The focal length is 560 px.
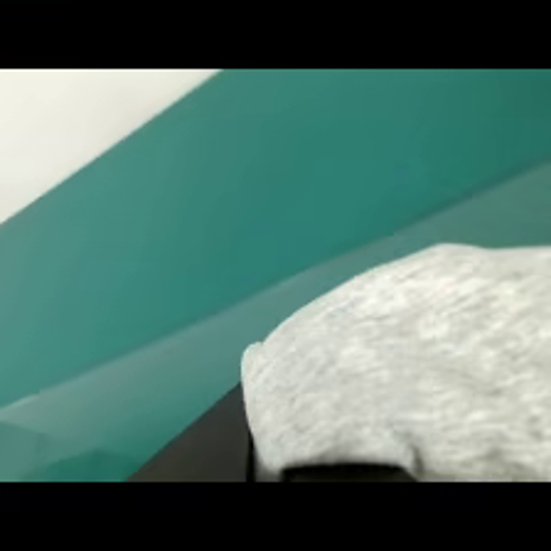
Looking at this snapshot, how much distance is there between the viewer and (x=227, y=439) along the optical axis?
0.12 meters

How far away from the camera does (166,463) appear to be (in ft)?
0.37

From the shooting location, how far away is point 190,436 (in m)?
0.12

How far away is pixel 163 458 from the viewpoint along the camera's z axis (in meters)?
0.11

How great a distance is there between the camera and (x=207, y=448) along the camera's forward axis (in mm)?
117
